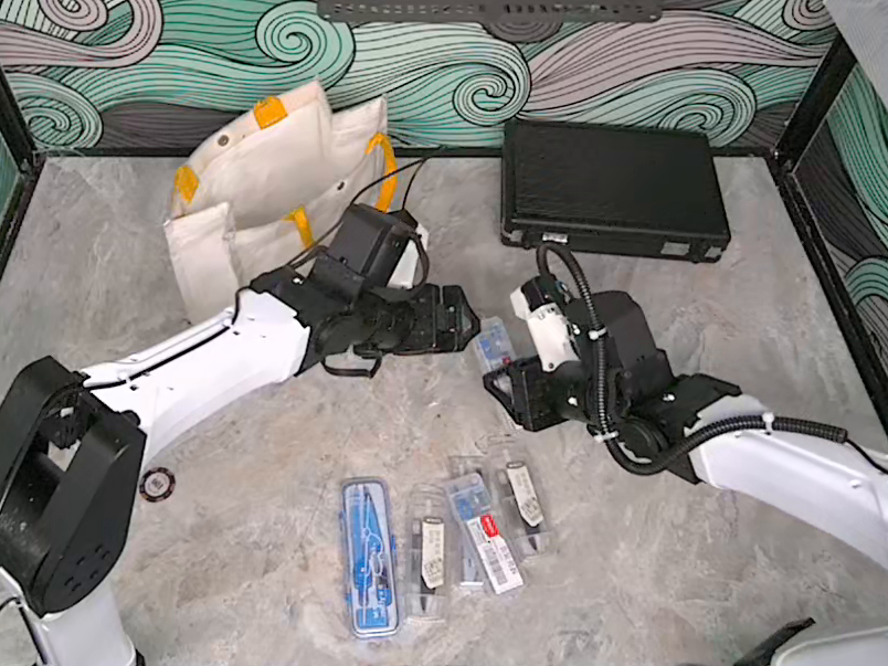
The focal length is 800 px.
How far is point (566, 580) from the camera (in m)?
0.835
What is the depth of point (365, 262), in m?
0.691
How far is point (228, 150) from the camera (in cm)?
98.9
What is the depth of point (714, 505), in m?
0.889
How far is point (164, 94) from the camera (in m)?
1.219
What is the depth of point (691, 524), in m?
0.876
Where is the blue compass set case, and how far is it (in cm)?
(369, 534), 85.2 cm
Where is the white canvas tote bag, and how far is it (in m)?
(276, 183), 1.070 m
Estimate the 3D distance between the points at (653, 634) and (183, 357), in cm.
58.2
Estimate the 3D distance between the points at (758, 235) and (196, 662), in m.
0.901
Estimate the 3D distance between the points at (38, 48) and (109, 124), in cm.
14.8
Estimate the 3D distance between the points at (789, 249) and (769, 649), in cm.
61.5
